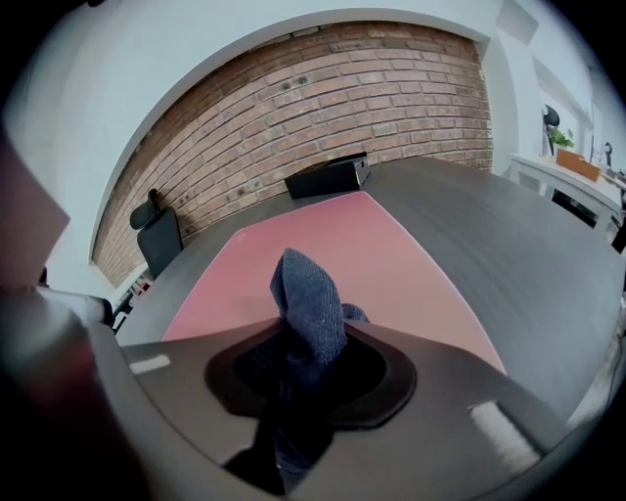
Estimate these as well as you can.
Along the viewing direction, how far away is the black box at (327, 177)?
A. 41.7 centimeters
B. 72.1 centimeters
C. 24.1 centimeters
A. 41.7 centimeters
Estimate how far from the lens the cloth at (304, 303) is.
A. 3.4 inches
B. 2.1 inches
A. 3.4 inches
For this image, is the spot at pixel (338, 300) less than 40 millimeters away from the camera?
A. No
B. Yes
A. No
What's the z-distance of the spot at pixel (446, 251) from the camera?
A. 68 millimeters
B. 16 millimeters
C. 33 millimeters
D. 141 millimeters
D. 141 millimeters
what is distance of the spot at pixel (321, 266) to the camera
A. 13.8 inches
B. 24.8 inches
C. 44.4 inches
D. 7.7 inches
D. 7.7 inches
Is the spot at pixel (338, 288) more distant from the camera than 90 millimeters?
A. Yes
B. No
A. Yes
